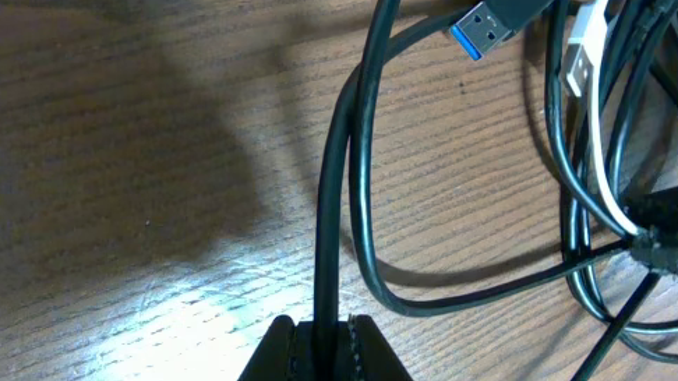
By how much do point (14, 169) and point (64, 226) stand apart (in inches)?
0.61

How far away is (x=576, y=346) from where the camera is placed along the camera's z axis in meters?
0.194

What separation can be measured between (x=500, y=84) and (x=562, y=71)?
2.3 cm

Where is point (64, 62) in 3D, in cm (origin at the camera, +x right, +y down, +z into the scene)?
(-5.8, -2.7, 9.3)

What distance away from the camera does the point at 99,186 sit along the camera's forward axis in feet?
0.327

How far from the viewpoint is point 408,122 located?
136mm

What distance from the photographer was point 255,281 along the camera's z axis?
12.1 cm

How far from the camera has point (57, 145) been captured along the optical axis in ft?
0.310

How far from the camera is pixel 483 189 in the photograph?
6.08 inches

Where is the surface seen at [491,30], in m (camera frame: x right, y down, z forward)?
(0.045, -0.047, 0.133)

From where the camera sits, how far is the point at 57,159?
0.095m

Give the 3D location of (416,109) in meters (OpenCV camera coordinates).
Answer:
(0.023, -0.024, 0.136)

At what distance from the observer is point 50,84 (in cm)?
9.2

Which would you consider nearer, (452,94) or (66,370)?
(66,370)

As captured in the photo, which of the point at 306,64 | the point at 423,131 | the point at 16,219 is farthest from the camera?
the point at 423,131

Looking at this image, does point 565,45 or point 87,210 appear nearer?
point 87,210

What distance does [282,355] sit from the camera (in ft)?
0.244

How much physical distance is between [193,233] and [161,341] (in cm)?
2.8

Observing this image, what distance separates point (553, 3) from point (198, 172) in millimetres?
125

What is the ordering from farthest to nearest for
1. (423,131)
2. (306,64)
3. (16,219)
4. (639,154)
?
(639,154), (423,131), (306,64), (16,219)

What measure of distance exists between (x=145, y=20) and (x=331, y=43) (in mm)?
47

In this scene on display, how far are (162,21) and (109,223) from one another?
0.157 feet

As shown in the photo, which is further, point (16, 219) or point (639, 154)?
point (639, 154)
